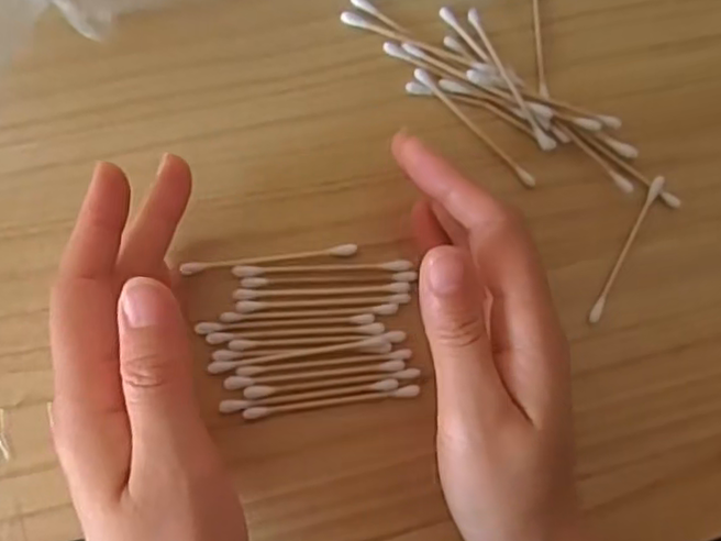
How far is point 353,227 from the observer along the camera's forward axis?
295 millimetres

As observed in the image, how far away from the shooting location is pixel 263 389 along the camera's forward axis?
28.5 cm

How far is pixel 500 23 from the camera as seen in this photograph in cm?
31.6

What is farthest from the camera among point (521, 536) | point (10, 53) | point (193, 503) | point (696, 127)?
point (696, 127)

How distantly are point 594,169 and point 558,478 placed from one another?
14.4 centimetres

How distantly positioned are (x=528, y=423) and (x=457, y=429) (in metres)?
0.022

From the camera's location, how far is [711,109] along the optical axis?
0.318 m

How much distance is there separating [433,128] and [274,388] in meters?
0.129

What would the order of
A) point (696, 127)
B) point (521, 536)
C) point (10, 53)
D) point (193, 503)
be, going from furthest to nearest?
point (696, 127) > point (10, 53) > point (521, 536) > point (193, 503)

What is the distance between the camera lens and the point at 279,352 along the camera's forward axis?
0.288 metres

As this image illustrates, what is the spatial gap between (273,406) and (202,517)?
0.084 meters

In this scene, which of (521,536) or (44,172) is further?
(44,172)

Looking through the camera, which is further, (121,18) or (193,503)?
(121,18)

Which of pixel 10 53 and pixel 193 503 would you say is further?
pixel 10 53

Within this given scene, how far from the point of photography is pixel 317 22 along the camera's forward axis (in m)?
0.305

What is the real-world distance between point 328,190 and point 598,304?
127 millimetres

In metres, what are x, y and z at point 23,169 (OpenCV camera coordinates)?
(-0.135, -0.040, 0.289)

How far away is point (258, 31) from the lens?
0.996 ft

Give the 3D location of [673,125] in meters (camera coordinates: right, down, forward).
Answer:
(0.145, -0.067, 0.315)

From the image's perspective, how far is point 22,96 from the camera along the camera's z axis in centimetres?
28.9

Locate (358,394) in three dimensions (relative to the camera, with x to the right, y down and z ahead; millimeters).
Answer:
(-1, 51, 287)

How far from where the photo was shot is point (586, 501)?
0.941 feet

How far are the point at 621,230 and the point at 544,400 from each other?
0.120 metres
